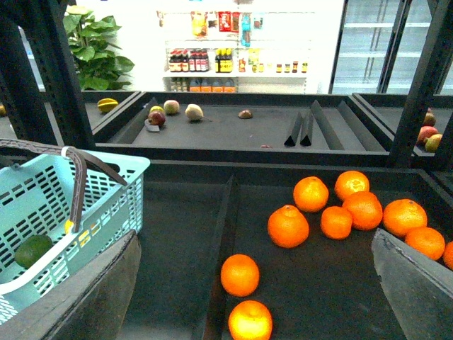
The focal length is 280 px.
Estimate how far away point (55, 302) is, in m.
0.065
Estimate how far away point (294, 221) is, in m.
0.649
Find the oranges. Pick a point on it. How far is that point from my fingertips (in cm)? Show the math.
Where the fingertips would meet: at (248, 236), depth ≈ 10.0 cm
Oranges: at (340, 209), depth ≈ 69.0 cm
Ahead = object depth - fingertip depth = 69.0 - 10.0 = 59.0 cm
Right of the fingertips ≈ 27.1 cm
Down from the fingertips ≈ 6.6 cm
Total distance = sqrt(ahead^2 + right^2 + down^2) = sqrt(59.0^2 + 27.1^2 + 6.6^2) = 65.3 cm
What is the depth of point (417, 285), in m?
0.078
